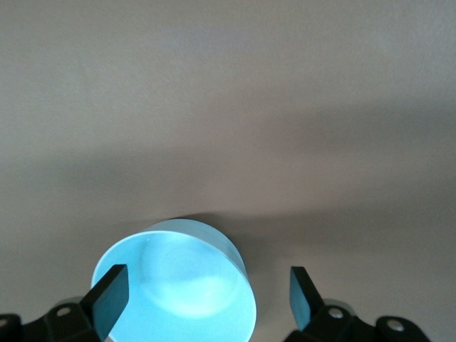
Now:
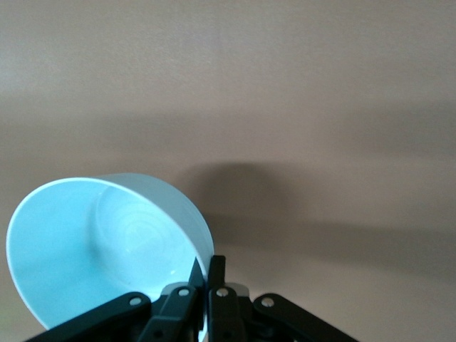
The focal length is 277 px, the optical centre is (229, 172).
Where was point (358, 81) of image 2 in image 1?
[211, 98]
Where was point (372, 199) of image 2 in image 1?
[247, 199]
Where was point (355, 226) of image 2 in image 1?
[240, 226]
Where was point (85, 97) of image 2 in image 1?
out of view
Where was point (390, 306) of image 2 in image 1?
[286, 292]
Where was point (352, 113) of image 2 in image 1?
[213, 126]
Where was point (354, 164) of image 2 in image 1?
[225, 170]
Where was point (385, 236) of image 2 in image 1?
[266, 230]
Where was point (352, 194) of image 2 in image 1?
[230, 197]
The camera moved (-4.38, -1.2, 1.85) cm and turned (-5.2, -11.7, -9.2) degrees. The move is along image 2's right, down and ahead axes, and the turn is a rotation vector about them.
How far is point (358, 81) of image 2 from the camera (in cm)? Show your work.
In image 1: (211, 98)
Lens distortion: small
With the camera's turn undone = (211, 98) rotated by (5.2, 11.7, 9.2) degrees = (283, 72)
Disparity in x = 283 - 358 = -75 px
Pixels from centre = 283 - 229 = 54 px
Depth = (focal length × move right - pixels from centre × move ahead) / disparity = (277 × (-4.38) - 54 × 1.85) / (-75) = (-1213.26 - 99.9) / (-75) = -1313.16 / (-75) = 17.5 cm
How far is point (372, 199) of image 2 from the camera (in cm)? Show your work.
In image 1: (247, 199)
Lens distortion: small
With the camera's turn undone = (247, 199) rotated by (5.2, 11.7, 9.2) degrees = (302, 182)
Disparity in x = 302 - 372 = -70 px
Pixels from centre = 302 - 229 = 73 px
Depth = (focal length × move right - pixels from centre × move ahead) / disparity = (277 × (-4.38) - 73 × 1.85) / (-70) = (-1213.26 - 135.05) / (-70) = -1348.31 / (-70) = 19.3 cm
